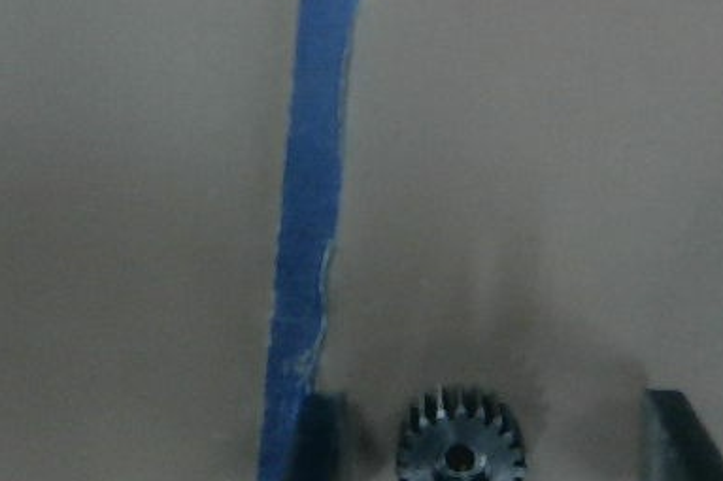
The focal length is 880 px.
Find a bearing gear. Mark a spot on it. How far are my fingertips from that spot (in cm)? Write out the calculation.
Where the fingertips would meet: at (491, 437), depth ≈ 16.0 cm
Bearing gear: at (463, 468), depth ≈ 15.1 cm
Ahead = object depth − fingertip depth = 15.1 − 16.0 = -0.9 cm
Right of the fingertips ≈ -0.6 cm
Down from the fingertips ≈ 0.2 cm
Straight-line distance = √(ahead² + right² + down²) = √((-0.9)² + (-0.6)² + 0.2²) = 1.1 cm
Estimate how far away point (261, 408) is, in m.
0.155
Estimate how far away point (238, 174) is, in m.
0.151
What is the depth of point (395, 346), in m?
0.154
